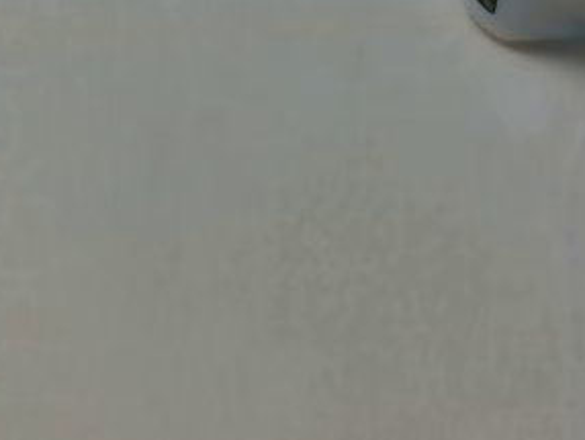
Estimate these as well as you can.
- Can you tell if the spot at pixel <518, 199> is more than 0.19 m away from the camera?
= yep
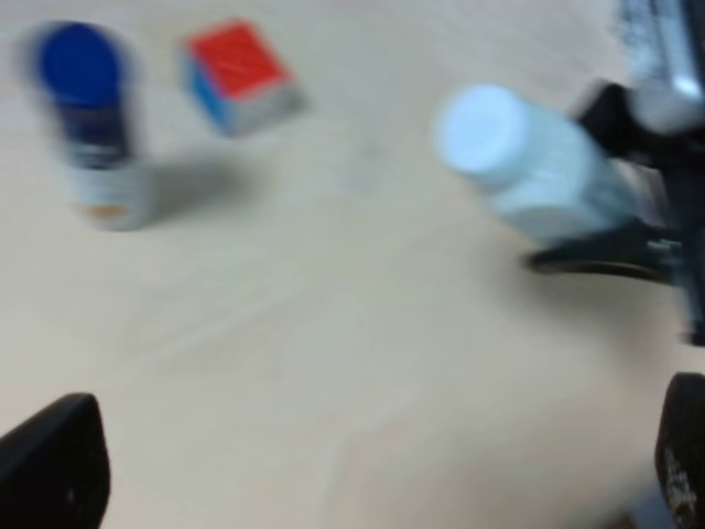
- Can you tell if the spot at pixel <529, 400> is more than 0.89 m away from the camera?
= nope
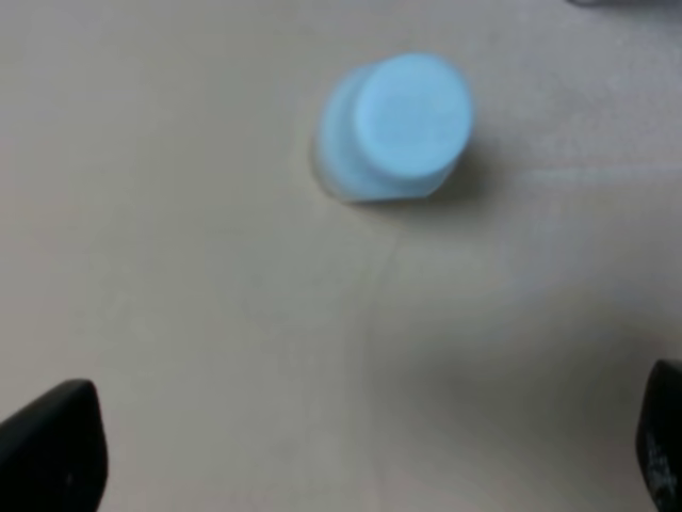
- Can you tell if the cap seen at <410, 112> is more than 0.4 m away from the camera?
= nope
